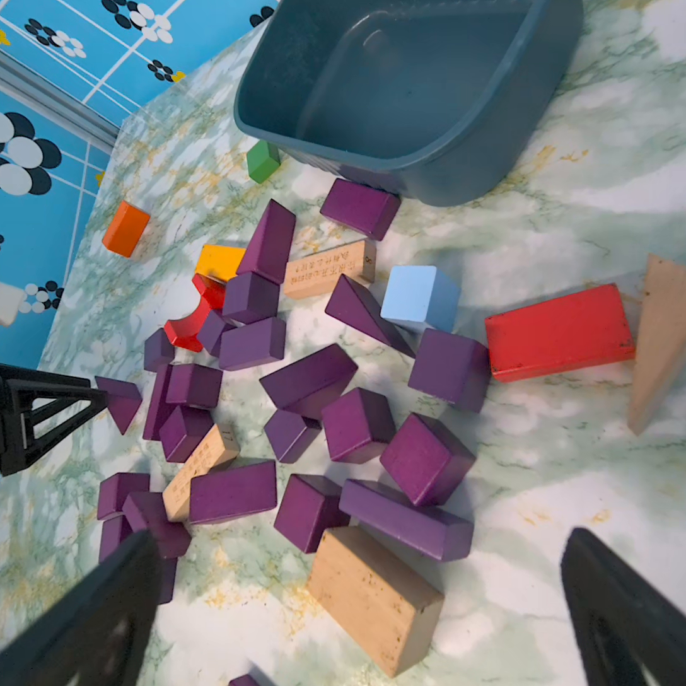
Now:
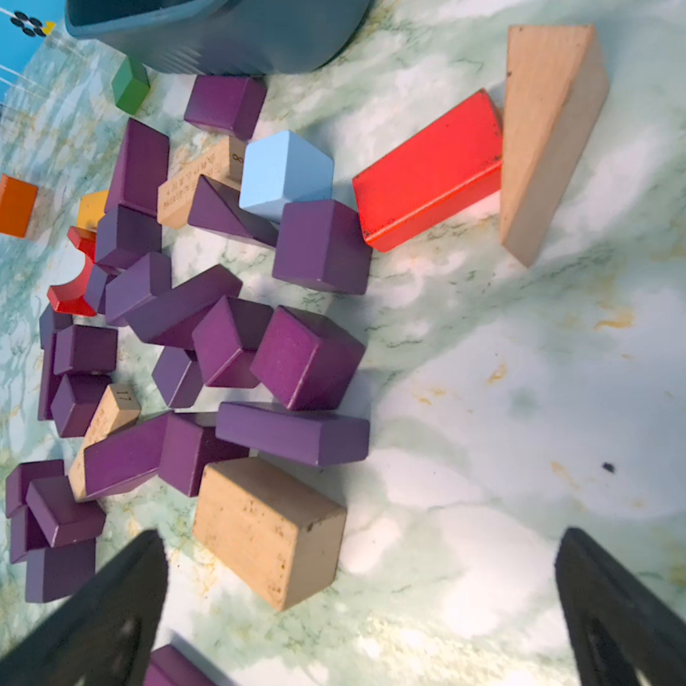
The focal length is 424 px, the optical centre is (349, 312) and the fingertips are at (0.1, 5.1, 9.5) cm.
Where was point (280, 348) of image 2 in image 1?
[412, 450]
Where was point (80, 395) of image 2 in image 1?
[189, 427]
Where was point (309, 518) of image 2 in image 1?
[421, 601]
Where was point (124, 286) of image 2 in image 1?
[242, 339]
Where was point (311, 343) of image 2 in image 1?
[442, 455]
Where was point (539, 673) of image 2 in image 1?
out of view
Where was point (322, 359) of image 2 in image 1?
[448, 468]
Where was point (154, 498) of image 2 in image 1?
[246, 536]
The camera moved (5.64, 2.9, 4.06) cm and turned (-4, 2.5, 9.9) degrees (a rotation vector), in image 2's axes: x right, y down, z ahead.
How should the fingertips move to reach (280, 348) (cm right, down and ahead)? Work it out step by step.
Match in image 1: (412, 450)
Lens distortion: small
Corrected for the turn = (412, 450) rotated by (4, -2.5, -9.9) degrees = (412, 406)
Disparity in x = 412 - 280 = 132 px
Pixels from centre = 412 - 349 = 63 px
Depth = (focal length · move right - pixels from centre · move ahead) / disparity = (424 · 5.64 - 63 · 4.06) / 132 = (2391.36 - 255.78) / 132 = 2135.58 / 132 = 16.2 cm
Right of the camera = (x - centre x) · depth / focal length = (280 - 349) · 16.2 / 424 = -2.6 cm
Down from the camera = (y - centre y) · depth / focal length = (348 - 312) · 16.2 / 424 = 1.4 cm
From the fingertips = (right, down, depth) - fingertips = (-2.6, 1.4, 16.2) - (0.1, 5.1, 9.5) = (-2.7, -3.7, 6.7) cm
Is that point where the fingertips would close? no
